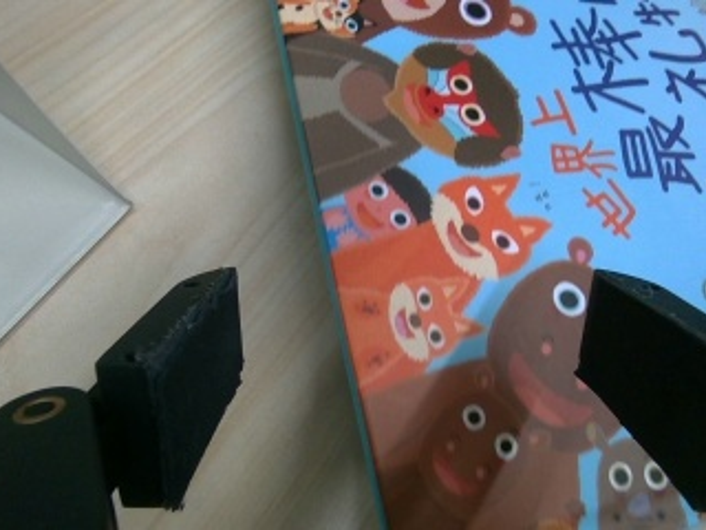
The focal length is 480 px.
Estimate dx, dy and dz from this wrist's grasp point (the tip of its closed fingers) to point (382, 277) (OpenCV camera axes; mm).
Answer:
(-6, -4, 8)

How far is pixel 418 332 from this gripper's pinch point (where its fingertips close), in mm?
10

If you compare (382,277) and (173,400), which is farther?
(382,277)

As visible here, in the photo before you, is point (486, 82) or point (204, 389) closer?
point (204, 389)

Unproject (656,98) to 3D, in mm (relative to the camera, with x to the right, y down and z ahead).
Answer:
(106, -58, 162)

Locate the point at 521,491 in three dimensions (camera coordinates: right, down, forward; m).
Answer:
(0.039, 0.052, 0.108)

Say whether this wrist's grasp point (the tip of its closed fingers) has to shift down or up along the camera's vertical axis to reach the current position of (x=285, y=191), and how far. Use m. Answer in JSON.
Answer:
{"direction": "up", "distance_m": 0.033}

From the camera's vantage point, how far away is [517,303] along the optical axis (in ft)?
0.42

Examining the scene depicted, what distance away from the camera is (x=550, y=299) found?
129 millimetres

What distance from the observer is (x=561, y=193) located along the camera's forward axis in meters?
0.15

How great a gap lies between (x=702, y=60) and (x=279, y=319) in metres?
0.18

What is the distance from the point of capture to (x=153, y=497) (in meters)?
0.07

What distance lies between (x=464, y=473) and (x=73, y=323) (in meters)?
0.12

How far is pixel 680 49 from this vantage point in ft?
0.56

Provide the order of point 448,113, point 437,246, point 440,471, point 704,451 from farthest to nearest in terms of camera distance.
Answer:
point 448,113 → point 437,246 → point 440,471 → point 704,451

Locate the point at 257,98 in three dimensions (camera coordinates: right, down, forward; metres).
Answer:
(-0.034, -0.060, 0.174)

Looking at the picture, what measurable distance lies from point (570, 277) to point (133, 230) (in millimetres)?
132

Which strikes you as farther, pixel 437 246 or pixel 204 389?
pixel 437 246

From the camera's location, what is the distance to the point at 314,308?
15.4cm

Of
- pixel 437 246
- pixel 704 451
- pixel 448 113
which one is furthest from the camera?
pixel 448 113

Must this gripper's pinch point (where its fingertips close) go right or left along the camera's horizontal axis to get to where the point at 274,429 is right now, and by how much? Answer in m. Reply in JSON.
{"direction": "left", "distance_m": 0.037}

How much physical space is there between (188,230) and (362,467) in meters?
0.09

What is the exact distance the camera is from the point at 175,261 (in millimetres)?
152

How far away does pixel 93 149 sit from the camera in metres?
0.16

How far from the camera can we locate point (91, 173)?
5.90 inches

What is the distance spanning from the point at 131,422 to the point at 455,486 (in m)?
0.07

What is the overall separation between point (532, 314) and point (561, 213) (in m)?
0.04
